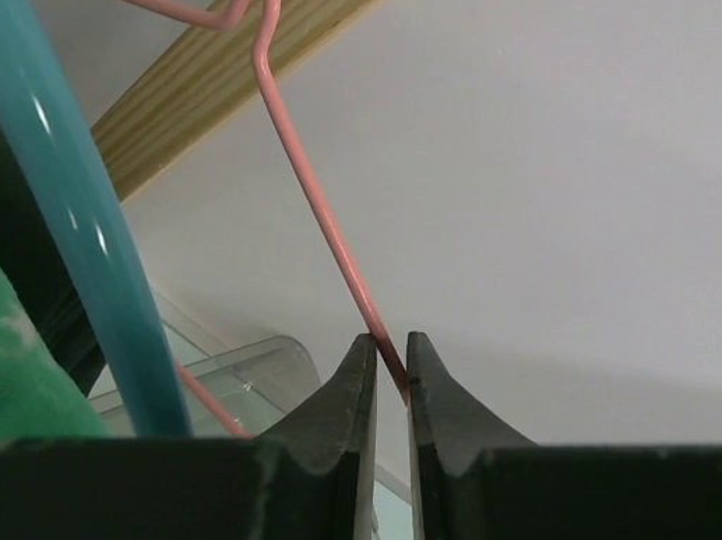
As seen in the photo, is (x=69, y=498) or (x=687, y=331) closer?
(x=69, y=498)

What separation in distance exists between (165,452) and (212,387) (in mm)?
636

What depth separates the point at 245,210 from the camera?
518 millimetres

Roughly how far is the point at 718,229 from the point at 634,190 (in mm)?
73

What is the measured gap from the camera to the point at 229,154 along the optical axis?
0.48m

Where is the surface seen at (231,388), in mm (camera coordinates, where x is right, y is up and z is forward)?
(-153, -141, 655)

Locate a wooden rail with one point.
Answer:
[247,27]

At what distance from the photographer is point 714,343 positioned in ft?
1.53

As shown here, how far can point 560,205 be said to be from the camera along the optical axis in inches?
16.39

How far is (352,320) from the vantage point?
0.59m

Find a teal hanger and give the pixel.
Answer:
[66, 208]

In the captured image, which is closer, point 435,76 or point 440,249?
point 435,76

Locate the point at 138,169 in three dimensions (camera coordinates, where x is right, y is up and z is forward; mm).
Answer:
(-135, 61, 344)

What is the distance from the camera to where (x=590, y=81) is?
349 mm

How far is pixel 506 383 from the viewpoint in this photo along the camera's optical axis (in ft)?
1.93

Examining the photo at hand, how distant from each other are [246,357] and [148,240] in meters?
0.16

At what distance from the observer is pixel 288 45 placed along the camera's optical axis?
258mm

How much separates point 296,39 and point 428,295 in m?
0.32

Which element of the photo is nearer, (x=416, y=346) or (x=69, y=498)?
(x=69, y=498)
